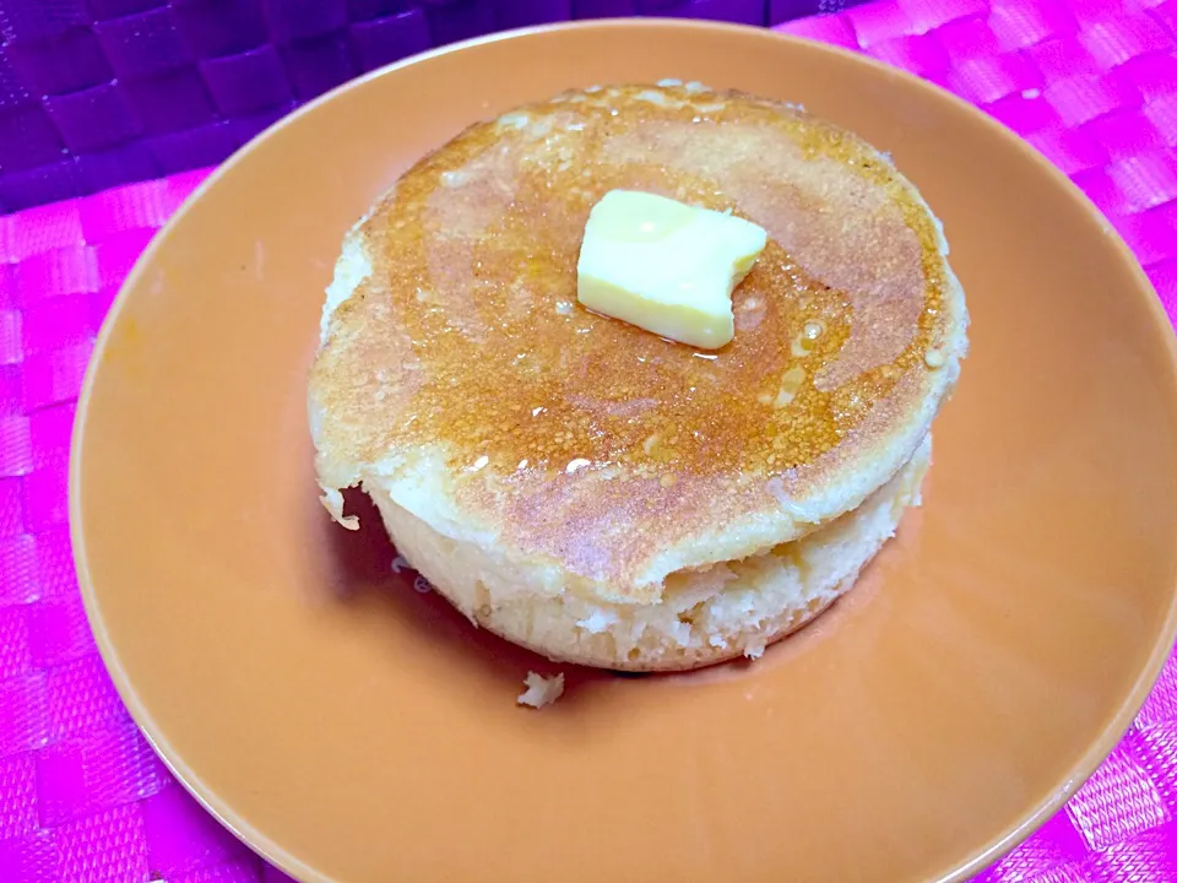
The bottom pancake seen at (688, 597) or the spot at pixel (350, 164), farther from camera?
The spot at pixel (350, 164).
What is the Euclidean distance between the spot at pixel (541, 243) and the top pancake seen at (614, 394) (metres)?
~0.041 m.
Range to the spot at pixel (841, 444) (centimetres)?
~25.7 cm.
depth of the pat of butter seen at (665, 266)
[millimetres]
~268 mm.
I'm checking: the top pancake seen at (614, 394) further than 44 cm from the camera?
No.
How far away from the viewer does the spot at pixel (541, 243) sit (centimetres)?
~28.9 cm.
